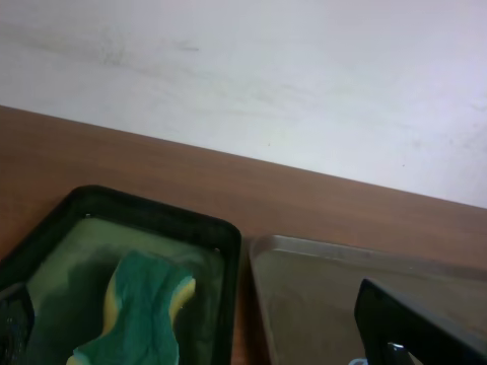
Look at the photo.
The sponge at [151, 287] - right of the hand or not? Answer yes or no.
No
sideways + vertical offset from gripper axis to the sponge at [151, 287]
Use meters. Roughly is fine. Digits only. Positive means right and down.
(-0.04, 0.15)
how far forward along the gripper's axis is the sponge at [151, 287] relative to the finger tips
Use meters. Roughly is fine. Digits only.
0.16
